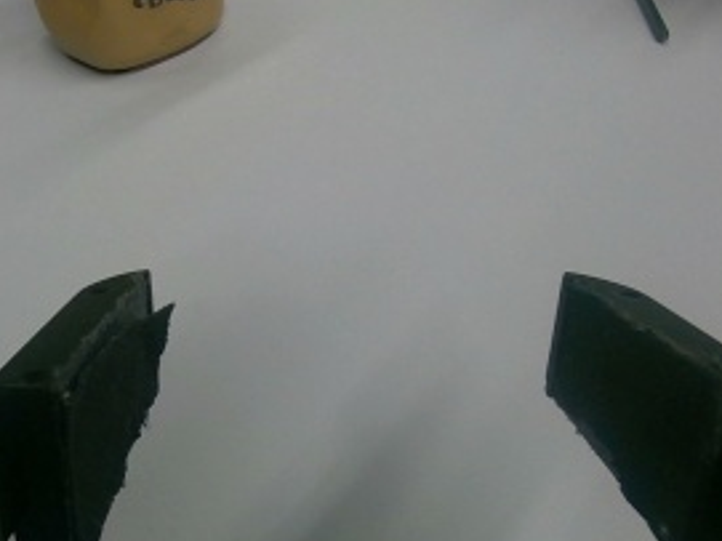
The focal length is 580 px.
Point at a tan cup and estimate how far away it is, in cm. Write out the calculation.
Location: (129, 3)
Edge pixels: (41, 10), (222, 10)
Apparent span = 222 - 41 = 181 px
True span ~ 7.8 cm
Distance from the camera = focal length * true span / apparent span = 580 * 7.8 / 181 = 25.0 cm
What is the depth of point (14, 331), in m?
0.17
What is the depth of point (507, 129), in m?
0.25
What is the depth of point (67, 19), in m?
0.24
